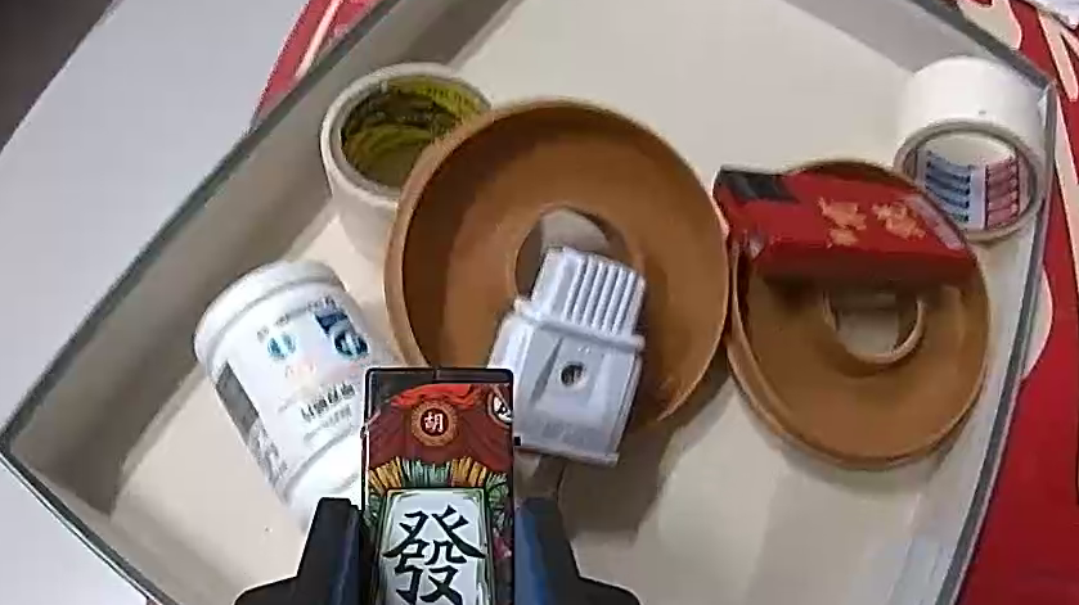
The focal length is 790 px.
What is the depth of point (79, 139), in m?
0.768
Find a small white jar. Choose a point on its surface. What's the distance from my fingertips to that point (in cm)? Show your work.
Where the fingertips would meet: pixel (431, 532), depth ≈ 13.1 cm
Small white jar: pixel (287, 375), depth ≈ 15.9 cm
Forward = object depth − fingertip depth = 15.9 − 13.1 = 2.8 cm
Right of the fingertips ≈ -2.9 cm
Down from the fingertips ≈ -2.5 cm
Distance = √(forward² + right² + down²) = √(2.8² + (-2.9)² + (-2.5)²) = 4.7 cm
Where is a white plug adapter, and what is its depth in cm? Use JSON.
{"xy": [576, 362], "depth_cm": 15.9}
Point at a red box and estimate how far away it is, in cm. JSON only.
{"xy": [840, 221], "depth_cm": 16.8}
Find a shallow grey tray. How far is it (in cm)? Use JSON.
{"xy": [145, 324], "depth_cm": 19.0}
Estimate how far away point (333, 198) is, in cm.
20.3
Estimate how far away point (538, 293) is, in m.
0.160
